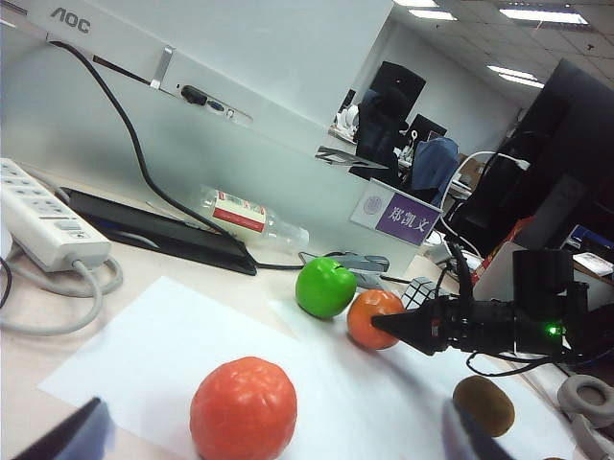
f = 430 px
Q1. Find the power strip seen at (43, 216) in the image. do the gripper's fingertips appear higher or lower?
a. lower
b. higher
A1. a

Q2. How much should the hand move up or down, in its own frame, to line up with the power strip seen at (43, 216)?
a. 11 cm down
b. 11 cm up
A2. a

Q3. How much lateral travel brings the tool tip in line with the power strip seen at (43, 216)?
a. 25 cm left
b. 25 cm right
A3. a

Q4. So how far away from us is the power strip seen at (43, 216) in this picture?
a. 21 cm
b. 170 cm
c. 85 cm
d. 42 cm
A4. d

